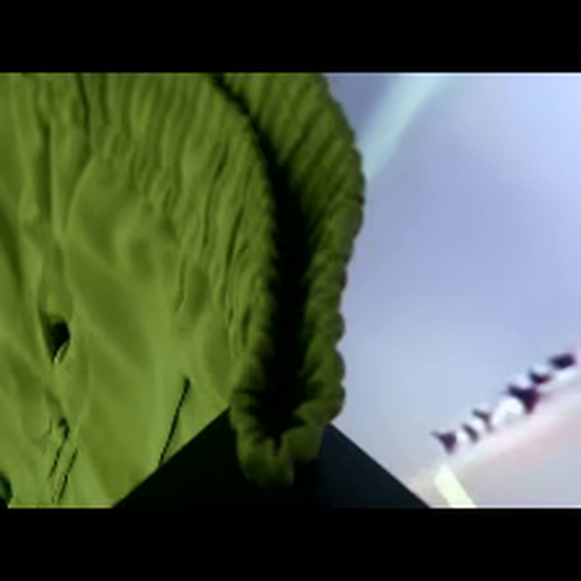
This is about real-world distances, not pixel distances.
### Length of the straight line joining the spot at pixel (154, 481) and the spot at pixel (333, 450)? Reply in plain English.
A straight line from the spot at pixel (154, 481) to the spot at pixel (333, 450) would be 39 mm long.

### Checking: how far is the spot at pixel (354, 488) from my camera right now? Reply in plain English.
The depth of the spot at pixel (354, 488) is 109 mm.

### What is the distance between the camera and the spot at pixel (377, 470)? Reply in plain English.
The distance between the lens and the spot at pixel (377, 470) is 115 mm.

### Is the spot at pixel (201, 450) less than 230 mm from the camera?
Yep.

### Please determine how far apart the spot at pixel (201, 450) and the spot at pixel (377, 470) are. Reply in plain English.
The distance from the spot at pixel (201, 450) to the spot at pixel (377, 470) is 37 mm.

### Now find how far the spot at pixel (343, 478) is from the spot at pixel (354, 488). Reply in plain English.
The distance separating the spot at pixel (354, 488) and the spot at pixel (343, 478) is roughly 5 mm.

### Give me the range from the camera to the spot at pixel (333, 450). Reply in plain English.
In camera coordinates, the spot at pixel (333, 450) has a depth of 126 mm.

